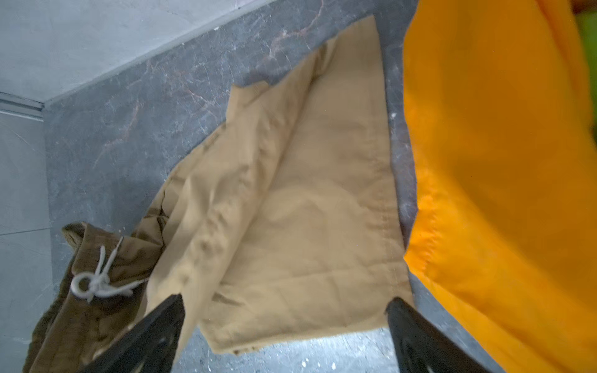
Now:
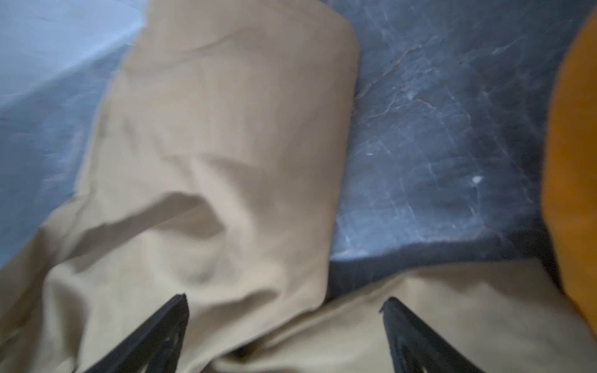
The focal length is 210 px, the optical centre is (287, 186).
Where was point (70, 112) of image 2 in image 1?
[131, 92]
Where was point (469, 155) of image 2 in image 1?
[388, 101]
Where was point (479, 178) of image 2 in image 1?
[394, 113]
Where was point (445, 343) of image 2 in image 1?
on the gripper
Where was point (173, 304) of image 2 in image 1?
on the gripper
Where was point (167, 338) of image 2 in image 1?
on the gripper
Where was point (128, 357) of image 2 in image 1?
on the gripper
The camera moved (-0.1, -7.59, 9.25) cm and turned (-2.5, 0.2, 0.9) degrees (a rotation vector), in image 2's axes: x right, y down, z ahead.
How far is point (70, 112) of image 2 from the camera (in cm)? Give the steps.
Match in image 1: (131, 92)
Lens distortion: small, but non-square pixels can throw off triangulation
Estimated depth ≈ 26.4 cm
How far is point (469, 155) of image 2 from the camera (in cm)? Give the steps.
Match in image 1: (388, 101)
Lens distortion: small
With the camera's turn undone = (388, 101) rotated by (2.5, -0.2, -0.9) degrees = (388, 89)
Parallax in x = 388 - 469 = -81 px
Pixels from centre = 388 - 287 = 101 px
Depth = (focal length * move right - pixels from centre * move ahead) / parallax = (210 * (-0.1) - 101 * 9.25) / (-81) = (-21 - 934.25) / (-81) = -955.25 / (-81) = 11.8 cm
